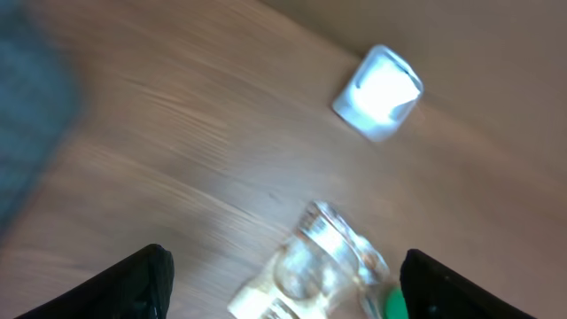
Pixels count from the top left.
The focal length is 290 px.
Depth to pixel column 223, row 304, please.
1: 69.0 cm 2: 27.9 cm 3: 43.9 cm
3

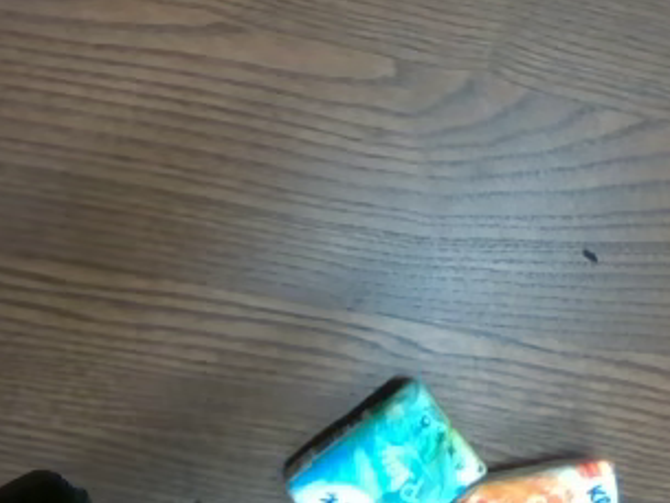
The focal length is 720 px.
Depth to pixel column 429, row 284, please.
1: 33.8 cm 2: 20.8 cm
1

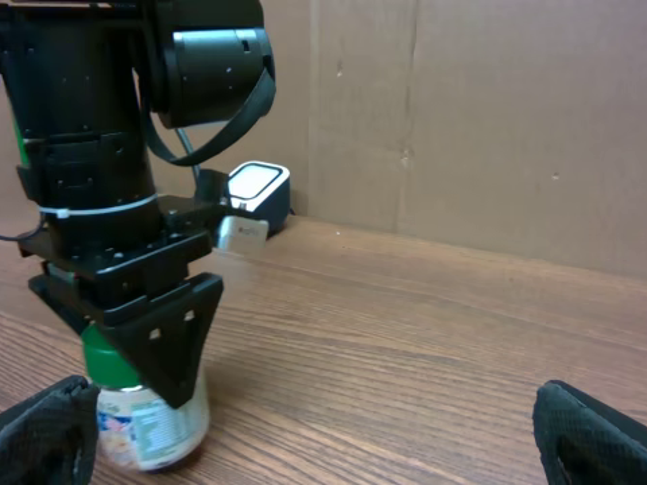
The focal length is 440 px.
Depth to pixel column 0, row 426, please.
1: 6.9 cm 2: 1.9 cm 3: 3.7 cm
1

